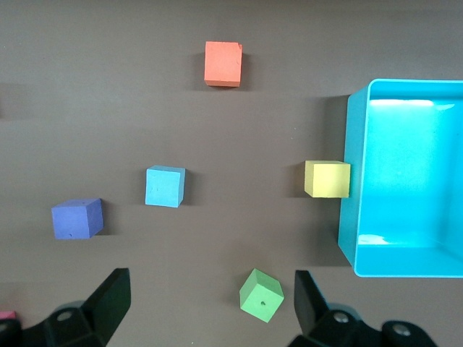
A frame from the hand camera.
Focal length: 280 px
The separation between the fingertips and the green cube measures 39 centimeters.
